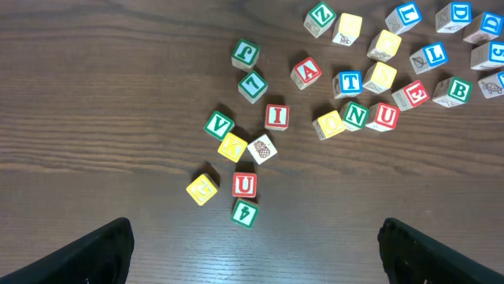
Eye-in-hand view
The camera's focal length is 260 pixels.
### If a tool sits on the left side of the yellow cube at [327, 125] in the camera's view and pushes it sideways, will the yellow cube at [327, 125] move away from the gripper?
Yes

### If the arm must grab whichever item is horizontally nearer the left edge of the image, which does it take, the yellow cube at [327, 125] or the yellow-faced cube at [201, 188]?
The yellow-faced cube

